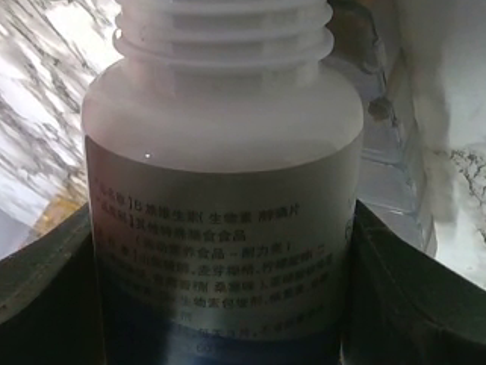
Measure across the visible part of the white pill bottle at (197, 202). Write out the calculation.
Physical size ≈ 4.5 cm
Endpoints: (91, 202), (353, 202)
Size in pixels = 353 - 91 = 262 px
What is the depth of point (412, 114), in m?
0.163
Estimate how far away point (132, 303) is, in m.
0.101
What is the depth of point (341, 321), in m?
0.104
